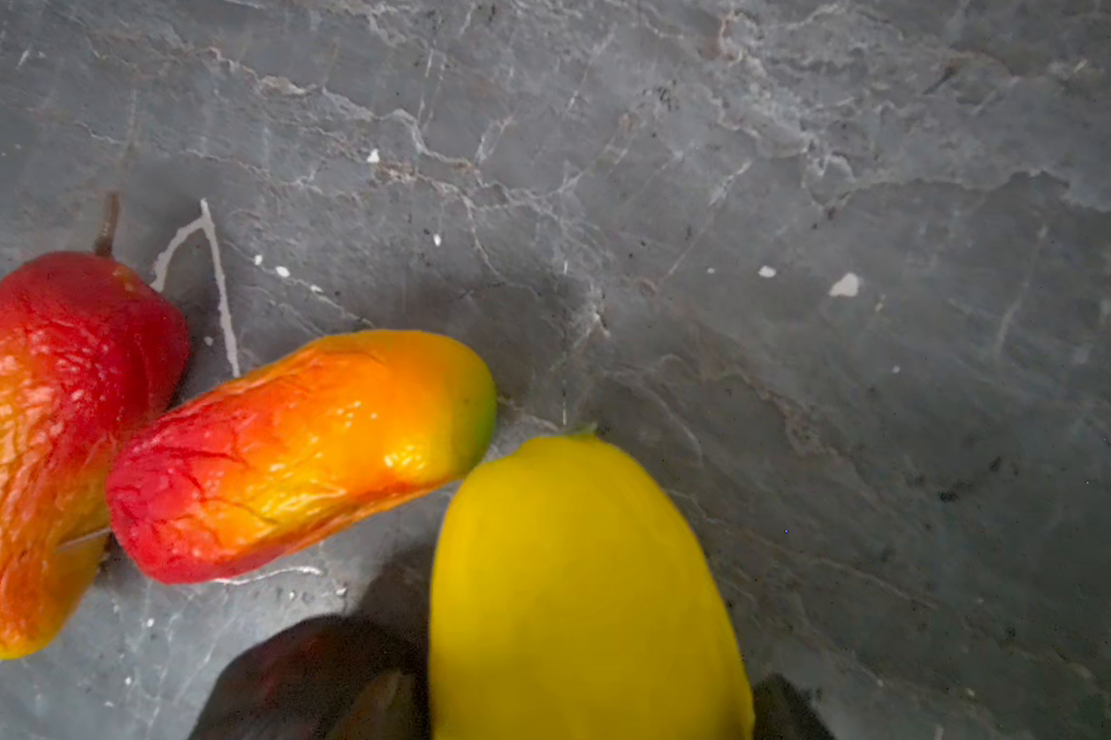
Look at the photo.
From the image, the width of the red-and-yellow fruit @ [357, 424] is estimated at 3.1 centimeters.
The depth of the red-and-yellow fruit @ [357, 424] is 10.3 centimeters.
End to end, the red-and-yellow fruit @ [357, 424] spans about 7.7 centimeters.
